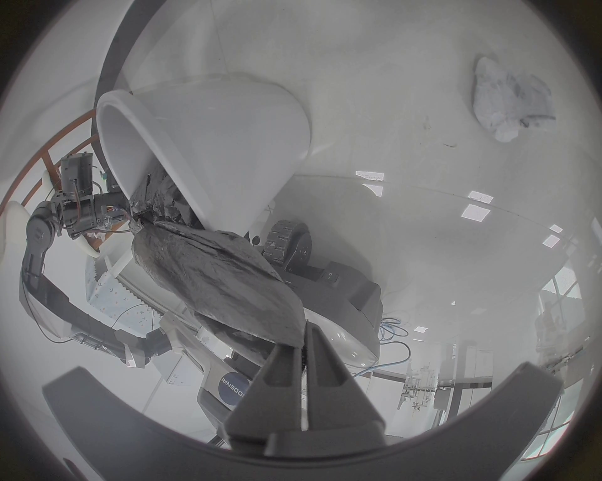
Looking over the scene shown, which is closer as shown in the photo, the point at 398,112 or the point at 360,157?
the point at 398,112

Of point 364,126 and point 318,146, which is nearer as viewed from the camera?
point 364,126

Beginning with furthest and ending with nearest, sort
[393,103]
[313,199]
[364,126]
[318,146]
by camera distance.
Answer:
1. [313,199]
2. [318,146]
3. [364,126]
4. [393,103]

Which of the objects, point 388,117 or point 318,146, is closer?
point 388,117

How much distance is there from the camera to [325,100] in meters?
0.190

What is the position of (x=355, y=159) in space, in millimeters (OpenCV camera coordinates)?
(90, -132, 240)

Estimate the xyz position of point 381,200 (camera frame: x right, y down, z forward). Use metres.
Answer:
(0.148, -0.072, 0.270)

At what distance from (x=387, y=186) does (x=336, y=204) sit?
4.14 inches

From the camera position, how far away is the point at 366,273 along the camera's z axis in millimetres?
428

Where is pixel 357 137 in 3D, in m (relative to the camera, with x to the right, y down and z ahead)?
(0.088, -0.158, 0.212)

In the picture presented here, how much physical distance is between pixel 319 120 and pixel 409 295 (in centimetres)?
50.4

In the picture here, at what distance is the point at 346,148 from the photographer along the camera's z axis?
0.761 feet

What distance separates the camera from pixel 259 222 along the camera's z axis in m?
0.465

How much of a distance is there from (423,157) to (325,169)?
163mm

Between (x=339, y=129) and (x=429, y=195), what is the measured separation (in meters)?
0.184

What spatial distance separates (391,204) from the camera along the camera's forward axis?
0.876ft

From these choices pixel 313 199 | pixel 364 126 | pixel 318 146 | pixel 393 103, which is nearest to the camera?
pixel 393 103

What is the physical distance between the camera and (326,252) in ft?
1.414

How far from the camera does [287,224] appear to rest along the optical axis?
0.364 metres

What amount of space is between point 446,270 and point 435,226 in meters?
0.143

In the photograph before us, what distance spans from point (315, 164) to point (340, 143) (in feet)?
0.198

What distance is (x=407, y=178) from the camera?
22.3 cm

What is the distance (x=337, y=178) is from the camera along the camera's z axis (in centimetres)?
27.7
